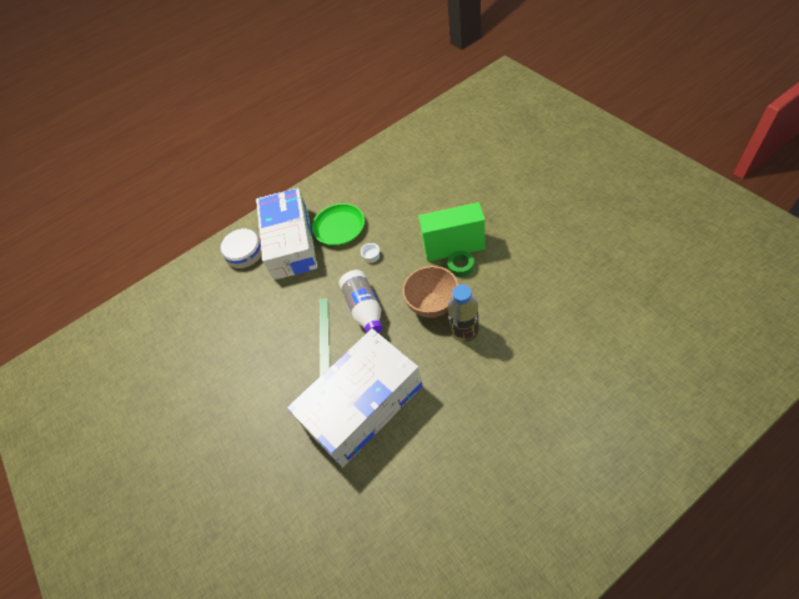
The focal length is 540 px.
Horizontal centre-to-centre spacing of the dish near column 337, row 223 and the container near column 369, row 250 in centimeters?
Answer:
Around 10.8 centimetres.
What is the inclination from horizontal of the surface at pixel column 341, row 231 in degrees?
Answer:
Around 0°.
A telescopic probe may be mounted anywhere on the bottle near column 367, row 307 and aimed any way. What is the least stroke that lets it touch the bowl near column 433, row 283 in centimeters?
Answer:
Around 4.8 centimetres.
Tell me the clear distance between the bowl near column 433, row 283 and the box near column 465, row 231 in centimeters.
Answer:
Around 5.1 centimetres.
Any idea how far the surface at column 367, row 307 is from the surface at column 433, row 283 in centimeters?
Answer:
Around 14.0 centimetres.
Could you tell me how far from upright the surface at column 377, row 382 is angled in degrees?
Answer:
Around 90°.
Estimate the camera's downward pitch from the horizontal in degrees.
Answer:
Around 56°.
